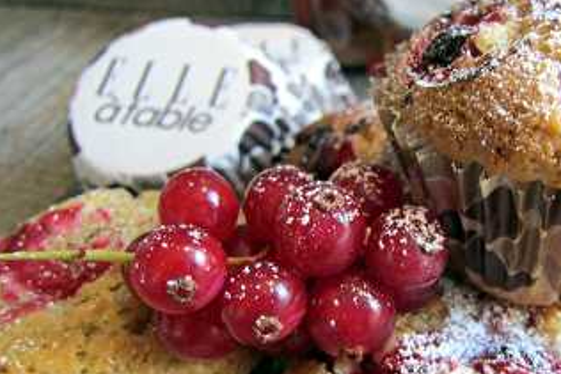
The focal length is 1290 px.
> From the camera's viewpoint, is the patterned paper wrapper @ <547, 229> closer in than point <6, 85>?
Yes
> Camera distance of the black and white patterned container @ <183, 109> (millimetres)? Roughly is fine. Say it as you would aloud.
Three hundred seventeen millimetres
> Depth reading at the bunch of red currants @ <288, 264> (millimetres)? Roughly is fine. Say it as you would aloud.
Two hundred eighteen millimetres
